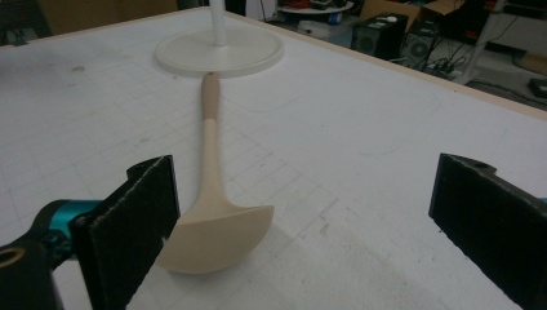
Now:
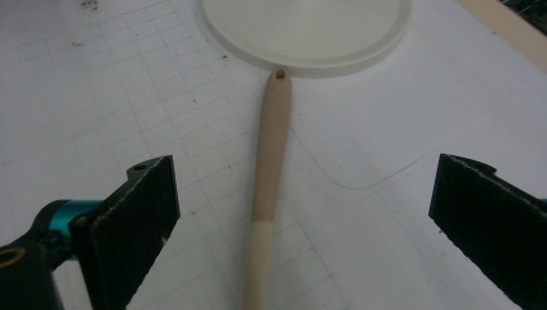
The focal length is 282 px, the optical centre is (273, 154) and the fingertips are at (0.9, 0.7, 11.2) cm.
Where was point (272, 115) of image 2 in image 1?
[208, 86]
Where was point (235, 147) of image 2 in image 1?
[188, 108]
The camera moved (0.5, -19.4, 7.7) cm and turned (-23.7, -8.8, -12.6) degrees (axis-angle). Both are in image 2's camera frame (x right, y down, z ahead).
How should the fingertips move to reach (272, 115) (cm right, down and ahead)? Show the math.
In image 1: (208, 86)
Lens distortion: small
Corrected for the turn = (208, 86) rotated by (23.7, 8.8, 12.6) degrees = (277, -68)
Shift in y = -68 - 115 = -183 px
Pixels from centre = -68 - 154 = -222 px
Depth = (focal length * move down - pixels from centre * move ahead) / shift = (282 * (-19.4) - (-222) * 7.7) / (-183) = (-5470.8 - (-1709.4)) / (-183) = -3761.4 / (-183) = 20.6 cm
Right of the camera = (x - centre x) * depth / focal length = (272 - 273) * 20.6 / 282 = -0.1 cm
Down from the camera = (y - centre y) * depth / focal length = (115 - 154) * 20.6 / 282 = -2.8 cm
Offset = (right, down, depth) - fingertips = (-0.1, -2.8, 20.6) - (0.9, 0.7, 11.2) = (-1.0, -3.5, 9.4) cm
Between the fingers? no
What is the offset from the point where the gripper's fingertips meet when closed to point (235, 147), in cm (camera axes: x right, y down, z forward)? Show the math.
In image 1: (188, 108)
Lens distortion: small
Corrected for the turn = (188, 108) rotated by (23.7, 8.8, 12.6) degrees = (250, -41)
Shift in y = -41 - 147 = -188 px
Pixels from centre = -41 - 154 = -195 px
Depth = (focal length * move down - pixels from centre * move ahead) / shift = (282 * (-19.4) - (-195) * 7.7) / (-188) = (-5470.8 - (-1501.5)) / (-188) = -3969.3 / (-188) = 21.1 cm
Right of the camera = (x - centre x) * depth / focal length = (235 - 273) * 21.1 / 282 = -2.8 cm
Down from the camera = (y - centre y) * depth / focal length = (147 - 154) * 21.1 / 282 = -0.5 cm
Offset = (right, down, depth) - fingertips = (-2.8, -0.5, 21.1) - (0.9, 0.7, 11.2) = (-3.7, -1.2, 9.9) cm
Between the fingers? no
